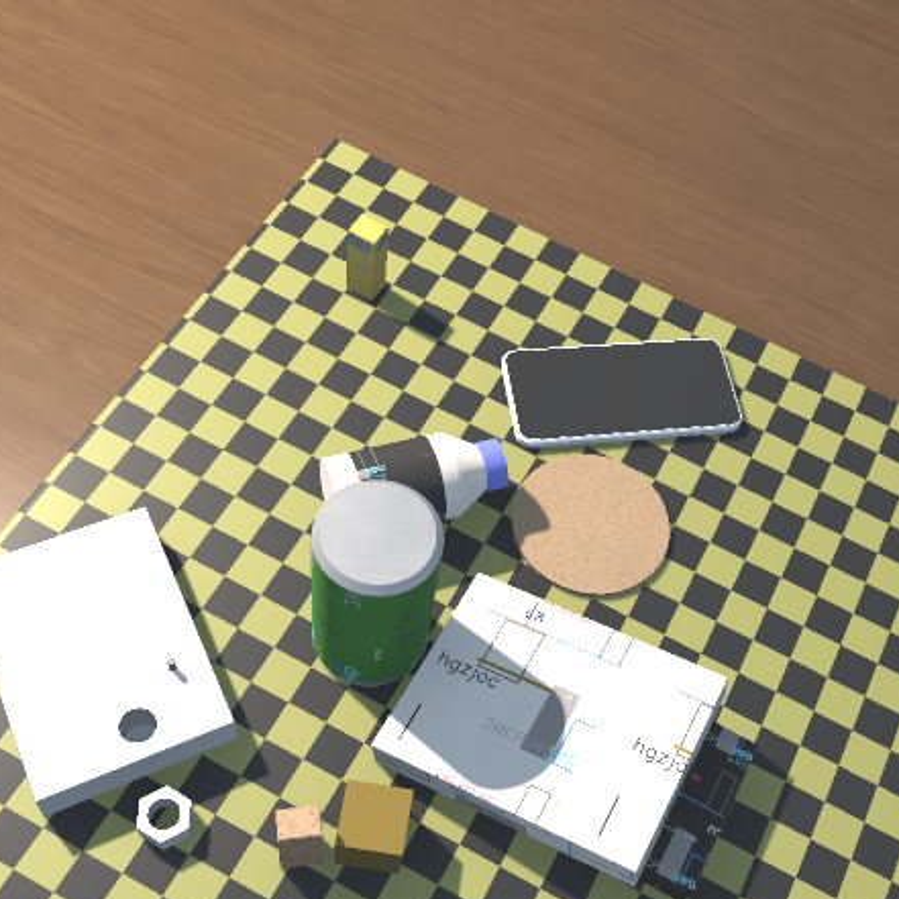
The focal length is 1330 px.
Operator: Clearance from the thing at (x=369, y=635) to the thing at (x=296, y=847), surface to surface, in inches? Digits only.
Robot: 3.3
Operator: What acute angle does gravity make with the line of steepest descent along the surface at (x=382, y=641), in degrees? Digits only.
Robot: 0
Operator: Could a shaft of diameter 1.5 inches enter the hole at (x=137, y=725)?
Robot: no
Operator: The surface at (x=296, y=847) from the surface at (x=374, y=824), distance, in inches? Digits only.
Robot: 1.6
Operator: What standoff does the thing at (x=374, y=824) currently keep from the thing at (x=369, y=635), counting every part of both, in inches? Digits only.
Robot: 2.5
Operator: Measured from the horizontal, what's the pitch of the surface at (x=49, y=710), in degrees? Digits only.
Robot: 0
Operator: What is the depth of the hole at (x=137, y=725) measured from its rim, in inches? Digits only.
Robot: 0.9
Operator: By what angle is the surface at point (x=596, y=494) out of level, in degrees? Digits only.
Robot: 0
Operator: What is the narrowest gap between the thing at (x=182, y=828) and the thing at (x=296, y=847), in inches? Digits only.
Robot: 1.8
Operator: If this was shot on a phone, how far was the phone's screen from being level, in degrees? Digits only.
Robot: 33
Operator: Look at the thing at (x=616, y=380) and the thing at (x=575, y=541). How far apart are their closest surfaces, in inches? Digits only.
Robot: 0.3
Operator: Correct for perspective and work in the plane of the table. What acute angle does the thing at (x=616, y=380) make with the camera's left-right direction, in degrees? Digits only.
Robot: 8
